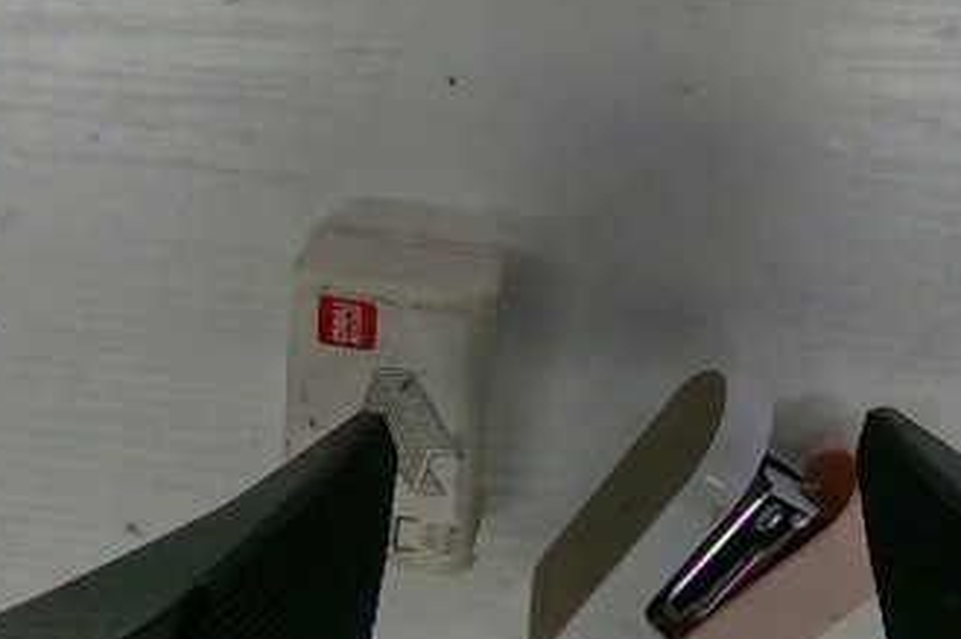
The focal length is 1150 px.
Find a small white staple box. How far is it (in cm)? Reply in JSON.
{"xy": [395, 304], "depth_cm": 16.5}
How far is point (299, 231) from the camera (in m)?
0.176
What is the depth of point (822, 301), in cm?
18.4
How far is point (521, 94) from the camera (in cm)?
16.8
